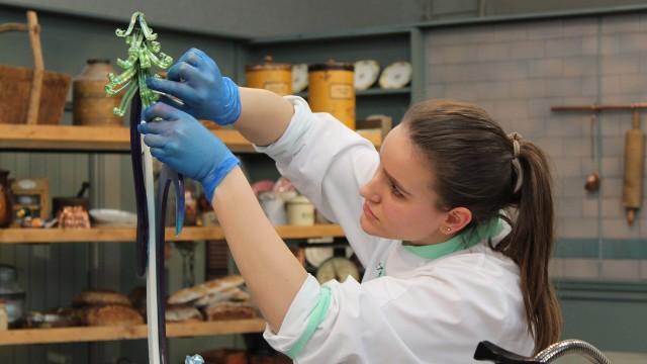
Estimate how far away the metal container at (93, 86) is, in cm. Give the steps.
Endpoints: (97, 58), (97, 125)
Actual size ≈ 23.1 cm
Size in pixels = 125 − 58 = 67 px
Focal length ≈ 990 px
Distance = focal length × actual size / size in pixels = 990 × 23.1 / 67 = 341.3 cm
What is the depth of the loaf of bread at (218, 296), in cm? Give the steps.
Endpoints: (193, 303), (249, 296)
Actual size ≈ 21.2 cm
Size in pixels = √((249 − 193)² + (303 − 296)²) = 56 px
Distance = focal length × actual size / size in pixels = 990 × 21.2 / 56 = 374.8 cm
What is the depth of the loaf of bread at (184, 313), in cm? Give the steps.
Endpoints: (165, 315), (203, 315)
Actual size ≈ 13.8 cm
Size in pixels = 203 − 165 = 38 px
Distance = focal length × actual size / size in pixels = 990 × 13.8 / 38 = 359.5 cm
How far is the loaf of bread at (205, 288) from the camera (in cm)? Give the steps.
Endpoints: (168, 302), (242, 278)
Actual size ≈ 29.3 cm
Size in pixels = √((242 − 168)² + (302 − 278)²) = 78 px
Distance = focal length × actual size / size in pixels = 990 × 29.3 / 78 = 371.9 cm
